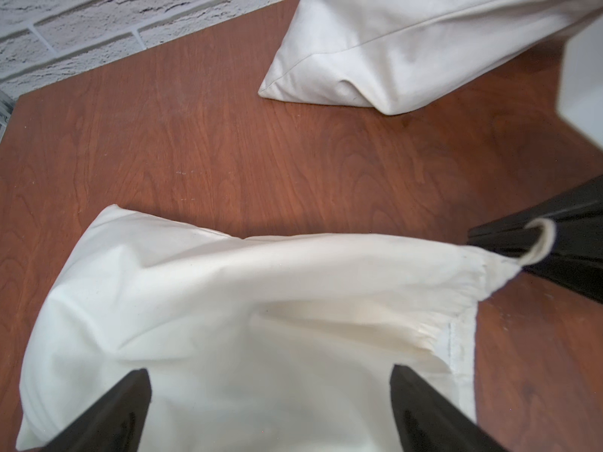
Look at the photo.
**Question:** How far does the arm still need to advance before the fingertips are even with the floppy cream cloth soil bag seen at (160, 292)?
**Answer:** roughly 7.6 cm

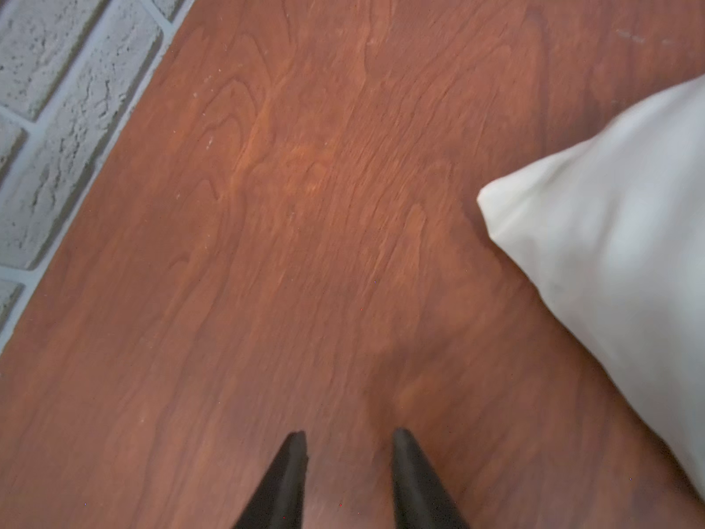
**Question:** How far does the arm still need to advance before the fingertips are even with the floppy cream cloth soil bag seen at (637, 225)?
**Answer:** roughly 1.4 cm

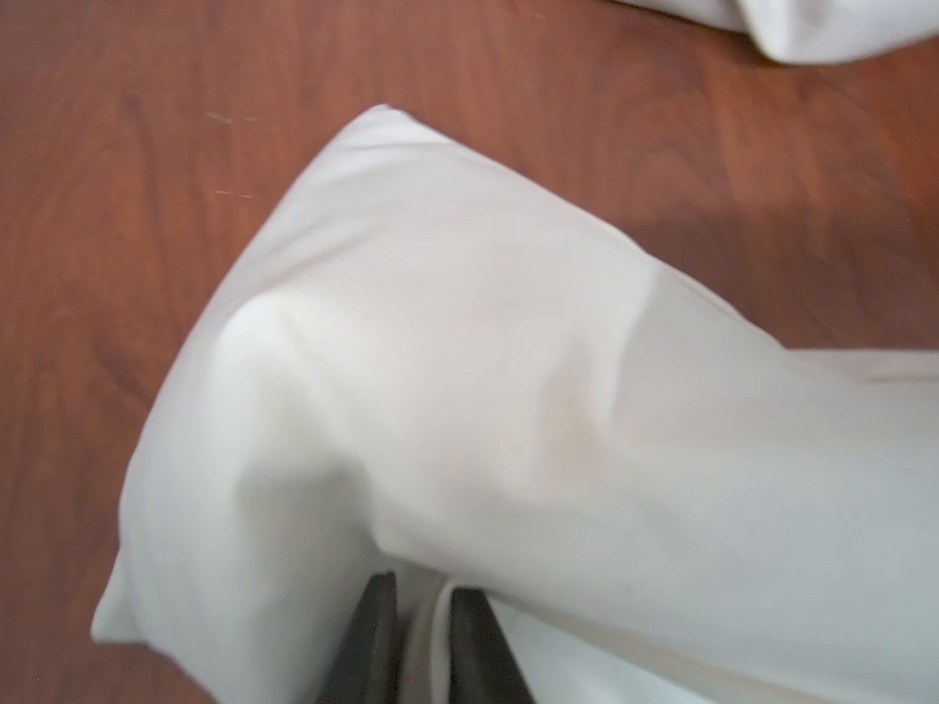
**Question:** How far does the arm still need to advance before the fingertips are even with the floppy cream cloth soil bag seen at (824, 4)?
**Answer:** roughly 12.0 cm

